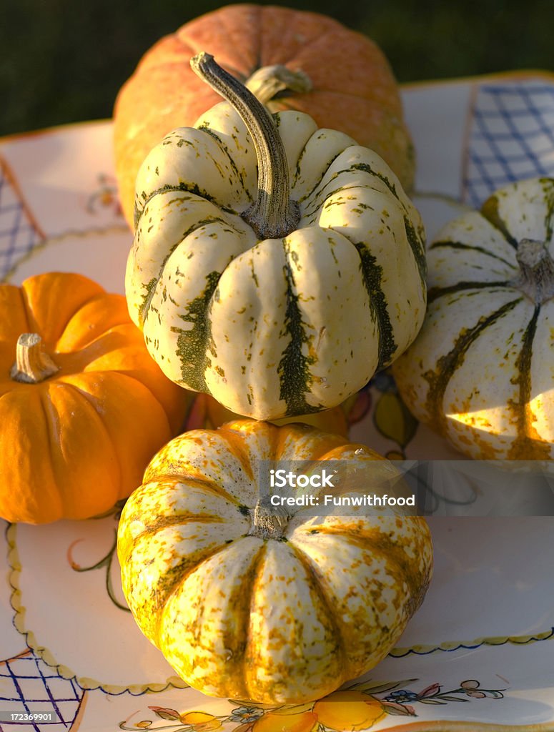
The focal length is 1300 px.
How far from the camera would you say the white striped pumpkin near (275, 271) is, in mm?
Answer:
The white striped pumpkin near (275, 271) sits about 375mm away.
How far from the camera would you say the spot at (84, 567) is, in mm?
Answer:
The spot at (84, 567) sits about 431mm away.
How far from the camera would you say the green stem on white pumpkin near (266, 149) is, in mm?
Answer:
The green stem on white pumpkin near (266, 149) sits about 396mm away.
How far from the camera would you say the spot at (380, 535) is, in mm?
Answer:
The spot at (380, 535) sits about 381mm away.
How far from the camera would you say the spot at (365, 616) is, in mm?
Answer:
The spot at (365, 616) sits about 366mm away.
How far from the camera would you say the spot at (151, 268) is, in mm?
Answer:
The spot at (151, 268) sits about 398mm away.
